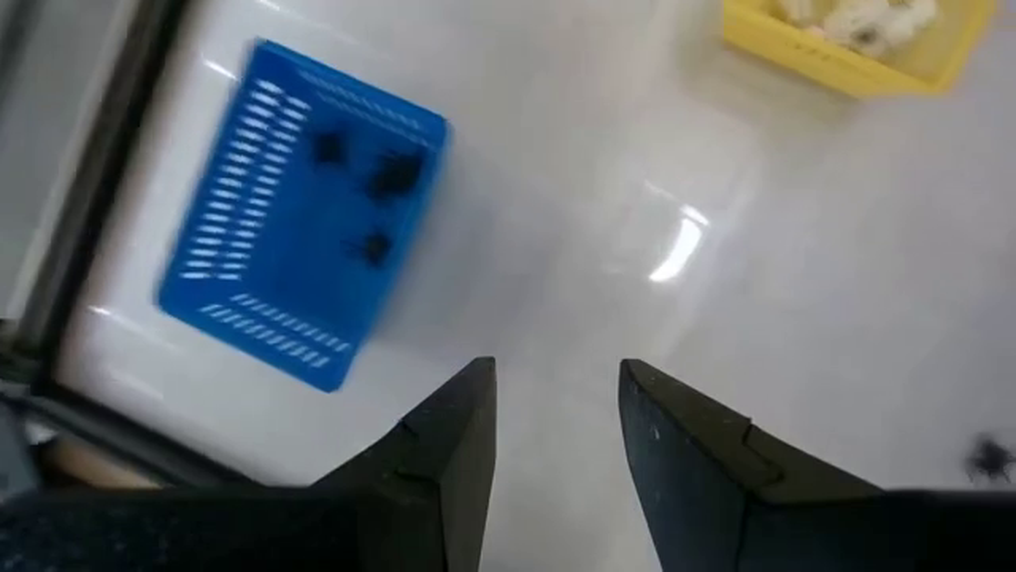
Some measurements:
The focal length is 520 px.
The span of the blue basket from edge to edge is 0.113 m.
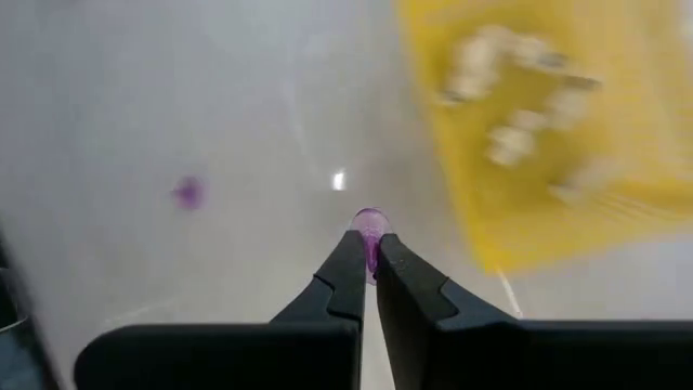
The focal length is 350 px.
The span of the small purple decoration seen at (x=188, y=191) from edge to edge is 0.022 m.
